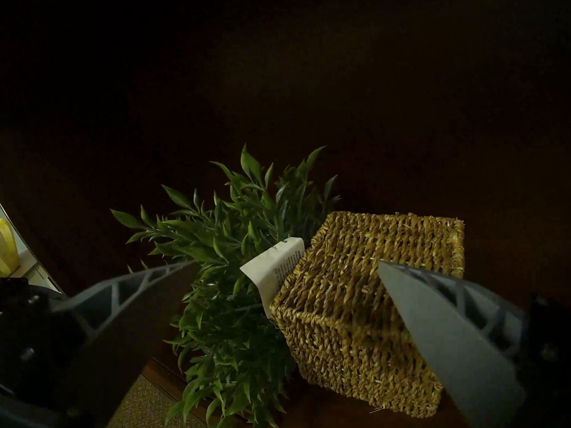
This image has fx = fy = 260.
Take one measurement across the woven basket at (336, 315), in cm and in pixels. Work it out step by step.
Real size ≈ 15.9 cm
Opposite edges: (348, 395), (380, 215)
Apparent size = √((380 - 348)² + (395 - 215)²) = 183 px
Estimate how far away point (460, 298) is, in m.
0.070
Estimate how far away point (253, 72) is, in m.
0.348
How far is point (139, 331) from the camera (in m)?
0.072
